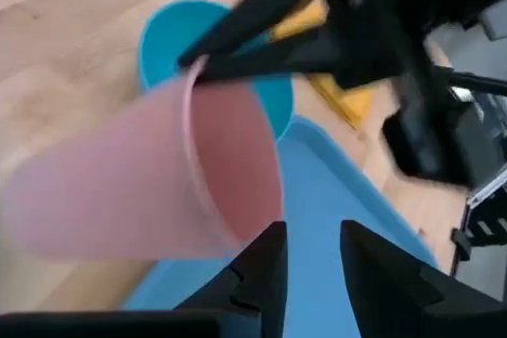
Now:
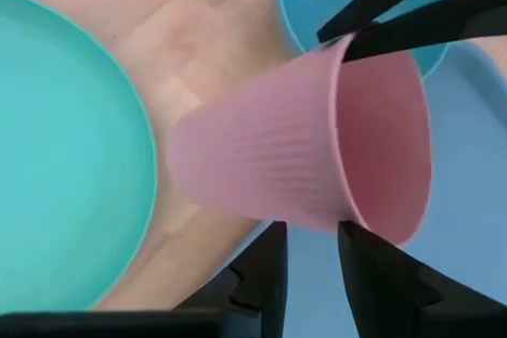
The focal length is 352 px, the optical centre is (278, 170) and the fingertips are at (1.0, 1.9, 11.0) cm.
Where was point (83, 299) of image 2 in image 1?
out of view
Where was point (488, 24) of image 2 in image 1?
[303, 55]
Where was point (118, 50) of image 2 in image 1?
out of view
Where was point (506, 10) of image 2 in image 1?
[314, 44]
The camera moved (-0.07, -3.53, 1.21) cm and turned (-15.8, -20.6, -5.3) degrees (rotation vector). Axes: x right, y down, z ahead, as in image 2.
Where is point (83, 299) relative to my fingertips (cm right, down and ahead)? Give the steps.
In image 1: out of view, so can't triangulate
Estimated depth ≈ 27.3 cm
Right of the camera = (x - centre x) * depth / focal length = (83 - 278) * 27.3 / 352 = -15.1 cm
Down from the camera = (y - centre y) * depth / focal length = (299 - 170) * 27.3 / 352 = 10.0 cm
Offset = (right, down, depth) - fingertips = (-15.1, 10.0, 27.3) - (1.0, 1.9, 11.0) = (-16.1, 8.1, 16.3) cm
Between the fingers? no
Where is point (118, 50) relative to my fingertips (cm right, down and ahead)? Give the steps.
In image 1: out of view, so can't triangulate
Estimated depth ≈ 28.7 cm
Right of the camera = (x - centre x) * depth / focal length = (118 - 278) * 28.7 / 352 = -13.0 cm
Down from the camera = (y - centre y) * depth / focal length = (50 - 170) * 28.7 / 352 = -9.8 cm
Offset = (right, down, depth) - fingertips = (-13.0, -9.8, 28.7) - (1.0, 1.9, 11.0) = (-14.0, -11.7, 17.7) cm
Between the fingers? no
